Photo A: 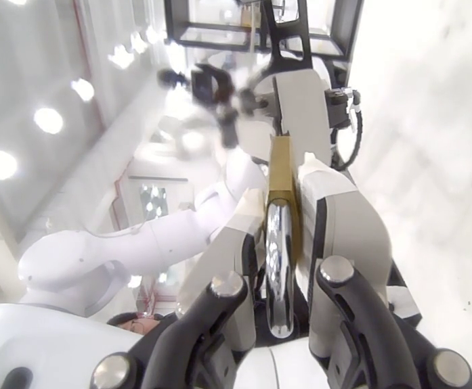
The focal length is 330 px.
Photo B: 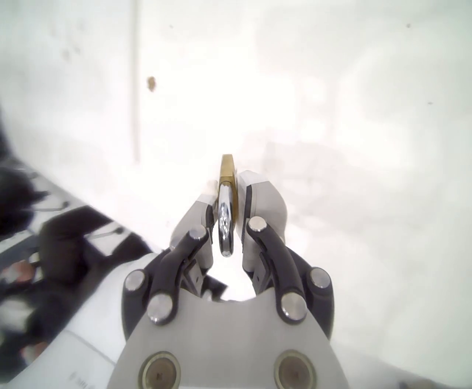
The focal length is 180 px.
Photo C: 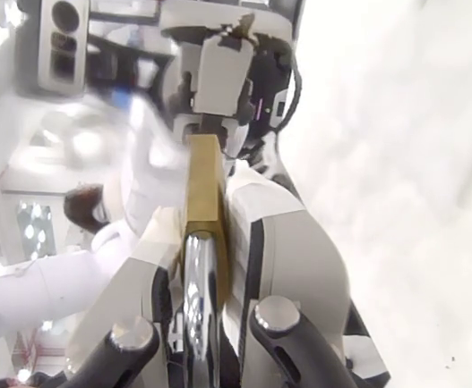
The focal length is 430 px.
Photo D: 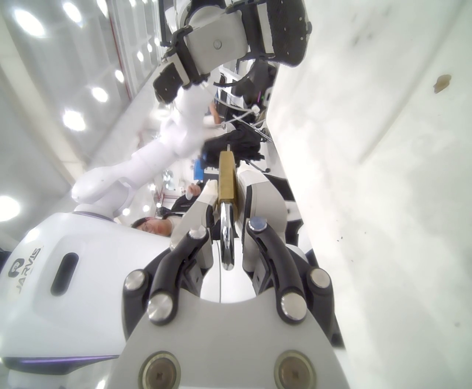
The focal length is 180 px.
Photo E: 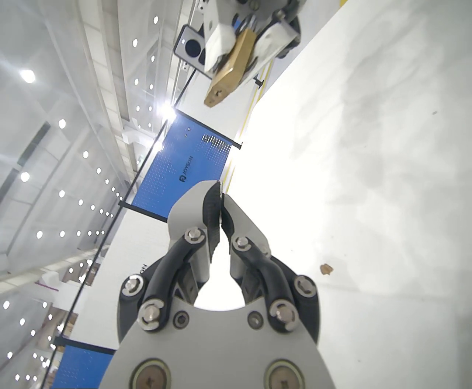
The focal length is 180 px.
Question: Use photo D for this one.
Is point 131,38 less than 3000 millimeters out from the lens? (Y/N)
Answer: N

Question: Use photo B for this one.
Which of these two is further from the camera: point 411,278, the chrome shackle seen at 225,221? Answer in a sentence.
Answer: I think point 411,278.

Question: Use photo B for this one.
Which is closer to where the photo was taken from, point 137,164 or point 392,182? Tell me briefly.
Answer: Looks like point 392,182.

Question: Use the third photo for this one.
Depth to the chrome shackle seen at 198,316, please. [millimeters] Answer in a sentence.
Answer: The depth is 99 millimeters.

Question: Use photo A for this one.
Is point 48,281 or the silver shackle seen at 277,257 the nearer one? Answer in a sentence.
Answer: That's the silver shackle seen at 277,257.

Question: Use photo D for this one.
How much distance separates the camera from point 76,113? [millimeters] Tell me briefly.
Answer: Somewhere near 3284 millimeters.

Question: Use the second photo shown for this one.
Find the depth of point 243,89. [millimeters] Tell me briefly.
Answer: About 150 millimeters from the camera.

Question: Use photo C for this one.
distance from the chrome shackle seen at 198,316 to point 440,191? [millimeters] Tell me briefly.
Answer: Roughly 242 millimeters.

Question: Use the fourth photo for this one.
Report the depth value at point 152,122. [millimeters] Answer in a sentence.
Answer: That's 4550 millimeters.

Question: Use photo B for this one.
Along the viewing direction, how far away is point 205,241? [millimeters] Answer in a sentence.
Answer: Point 205,241 sits about 84 millimeters away.

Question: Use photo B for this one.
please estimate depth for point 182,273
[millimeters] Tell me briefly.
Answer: Estimated at 70 millimeters.

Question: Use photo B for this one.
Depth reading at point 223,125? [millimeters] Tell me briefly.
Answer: Somewhere near 170 millimeters.

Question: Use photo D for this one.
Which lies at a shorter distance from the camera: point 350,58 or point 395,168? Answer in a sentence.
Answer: Point 395,168 is in front.

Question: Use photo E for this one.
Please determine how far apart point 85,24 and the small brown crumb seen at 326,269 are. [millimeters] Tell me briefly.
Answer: Estimated: 4951 millimeters.

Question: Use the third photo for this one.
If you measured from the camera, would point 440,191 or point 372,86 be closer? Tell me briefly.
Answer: Point 440,191, it seems.

